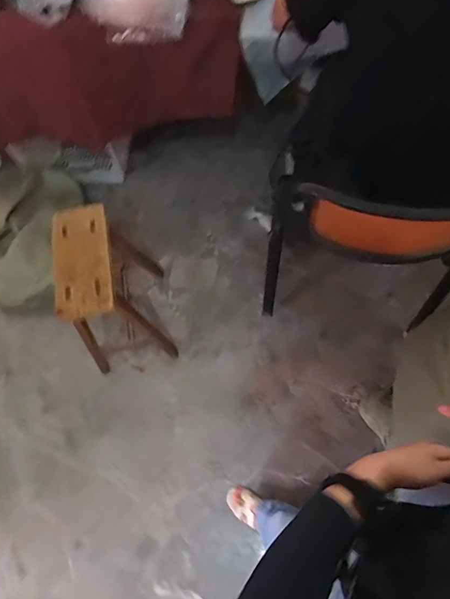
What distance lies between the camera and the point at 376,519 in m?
0.425

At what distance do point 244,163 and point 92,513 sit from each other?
1497mm

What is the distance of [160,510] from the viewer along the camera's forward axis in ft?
3.788

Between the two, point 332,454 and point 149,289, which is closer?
point 332,454

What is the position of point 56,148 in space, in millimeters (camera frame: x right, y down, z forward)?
(-662, -588, 1517)

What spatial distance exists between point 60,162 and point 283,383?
4.034ft

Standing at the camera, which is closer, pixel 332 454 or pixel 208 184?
pixel 332 454

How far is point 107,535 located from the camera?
1132 mm

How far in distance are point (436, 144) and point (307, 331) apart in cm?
66.4

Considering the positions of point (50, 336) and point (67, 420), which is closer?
point (67, 420)

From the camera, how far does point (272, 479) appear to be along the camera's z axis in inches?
45.98

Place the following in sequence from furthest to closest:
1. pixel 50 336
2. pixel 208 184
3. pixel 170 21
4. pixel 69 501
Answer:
pixel 208 184 → pixel 50 336 → pixel 69 501 → pixel 170 21

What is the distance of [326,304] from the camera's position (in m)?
1.374

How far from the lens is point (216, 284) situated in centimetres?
140.6

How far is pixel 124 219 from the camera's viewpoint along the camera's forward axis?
1.488m

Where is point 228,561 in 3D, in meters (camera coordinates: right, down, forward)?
(0.010, 0.795, 1.079)

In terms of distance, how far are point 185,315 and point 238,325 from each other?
0.649 feet

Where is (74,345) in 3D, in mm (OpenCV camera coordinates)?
(-572, 179, 1401)

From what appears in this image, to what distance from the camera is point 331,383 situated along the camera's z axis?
126.8 cm

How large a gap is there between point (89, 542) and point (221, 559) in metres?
0.422

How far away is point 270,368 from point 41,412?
2.658 feet

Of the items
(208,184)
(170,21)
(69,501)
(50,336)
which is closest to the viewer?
(170,21)

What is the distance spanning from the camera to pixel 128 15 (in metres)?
1.040
